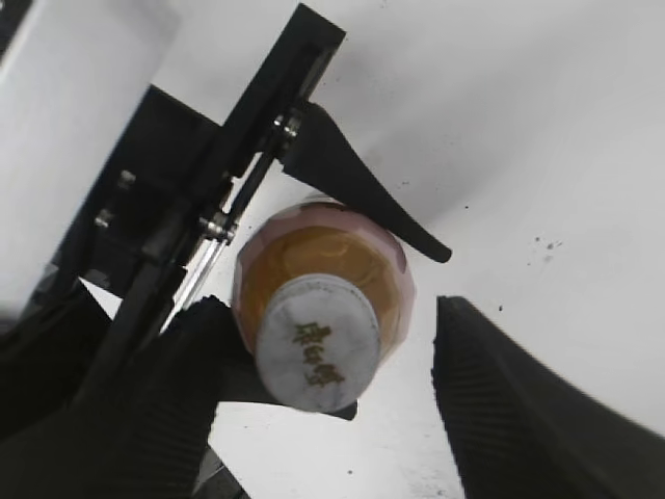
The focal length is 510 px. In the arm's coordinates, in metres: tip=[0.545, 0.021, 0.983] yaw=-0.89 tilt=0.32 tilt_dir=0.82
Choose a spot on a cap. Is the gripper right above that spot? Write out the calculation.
Cap: at (317, 346)
Going straight down, the gripper lands at: (330, 337)
Error right in the image: about -0.002 m
Error up in the image: about 0.003 m
Image right, in the arm's axes = (cos(yaw), sin(yaw)) = (cos(-0.89), sin(-0.89)) = (0.629, -0.777)
Image up, in the arm's axes = (-sin(yaw), cos(yaw)) = (0.777, 0.629)
Move = error right * image right + error up * image up = -0.002 * (0.629, -0.777) + 0.003 * (0.777, 0.629) = (0.001, 0.003) m
New position = tip + move = (0.545, 0.021) + (0.001, 0.003) = (0.546, 0.024) m
Distance to move = sqrt(0.001^2 + 0.003^2) = 0.003 m
Lined up (within 0.02 m)? 0.003 < 0.02, so yes
